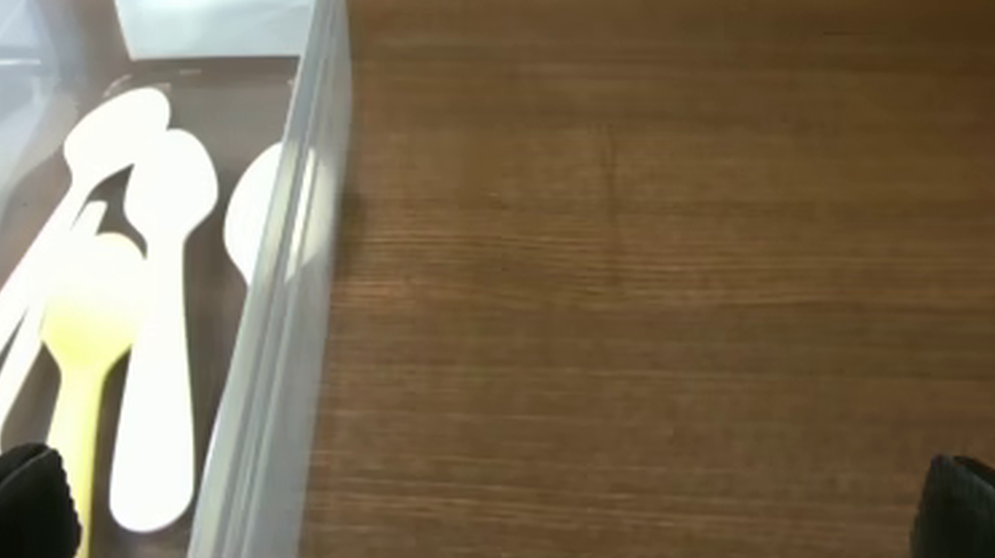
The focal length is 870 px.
1. Is the yellow spoon located at (x=92, y=309) inside 5 in of the manipulator's finger tips? Format: JSON
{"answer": false}
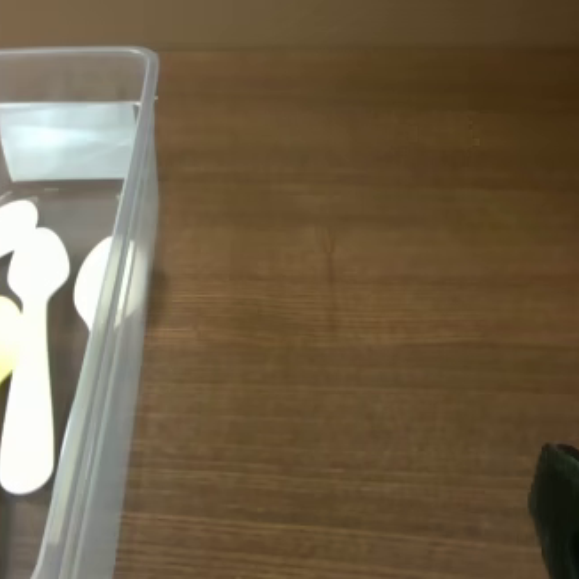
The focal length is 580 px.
2. Is the white spoon located at (x=38, y=267) inside 7 in of the manipulator's finger tips? Format: JSON
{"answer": false}
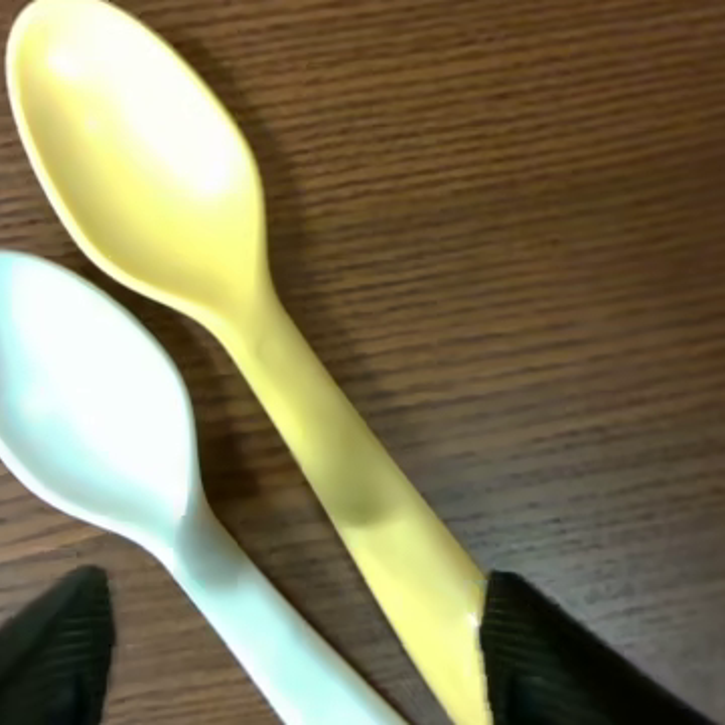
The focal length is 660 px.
3. Is the white spoon located at (x=63, y=373) inside 1 in of the manipulator's finger tips? Format: JSON
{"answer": false}
